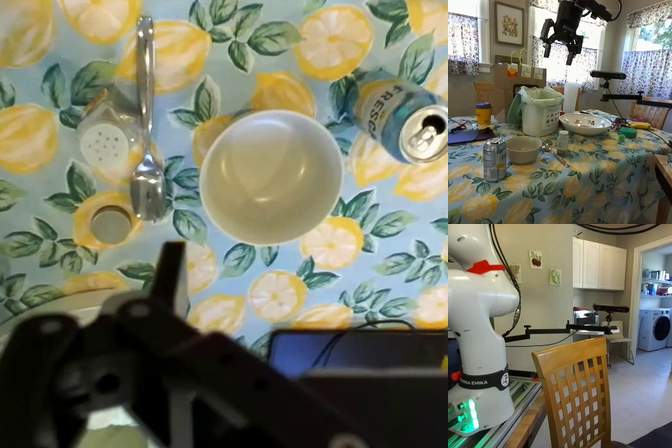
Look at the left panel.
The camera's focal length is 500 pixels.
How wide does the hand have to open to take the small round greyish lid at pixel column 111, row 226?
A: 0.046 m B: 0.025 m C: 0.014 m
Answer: A
